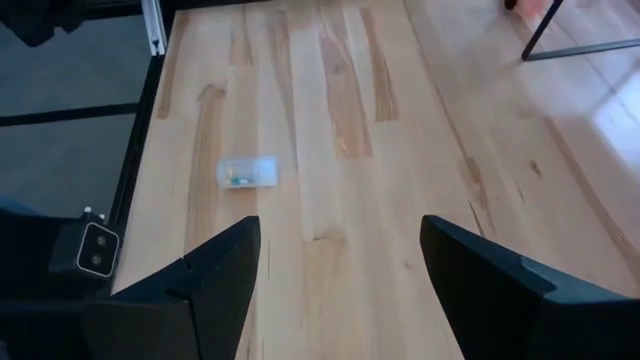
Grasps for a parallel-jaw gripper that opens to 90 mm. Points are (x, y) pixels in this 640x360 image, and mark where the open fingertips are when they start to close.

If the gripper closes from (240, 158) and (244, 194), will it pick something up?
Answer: Yes

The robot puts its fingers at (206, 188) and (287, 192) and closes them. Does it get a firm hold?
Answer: No

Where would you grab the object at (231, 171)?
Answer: [[209, 177], [288, 176]]

